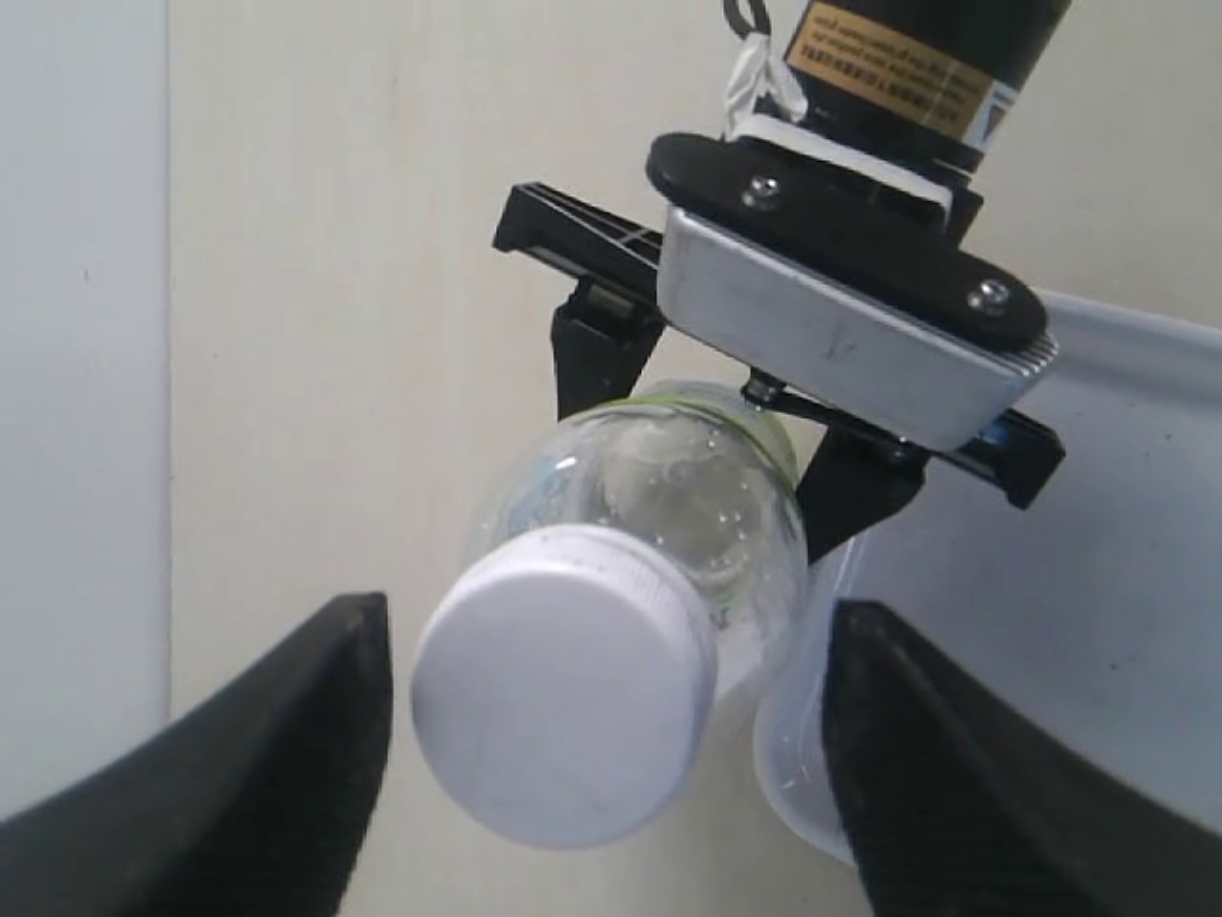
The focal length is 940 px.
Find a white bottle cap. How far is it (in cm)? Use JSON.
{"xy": [566, 673], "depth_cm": 10.5}
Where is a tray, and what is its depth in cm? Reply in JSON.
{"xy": [1079, 602], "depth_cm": 29.6}
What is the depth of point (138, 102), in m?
0.481
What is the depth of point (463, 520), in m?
0.397
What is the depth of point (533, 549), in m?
0.111
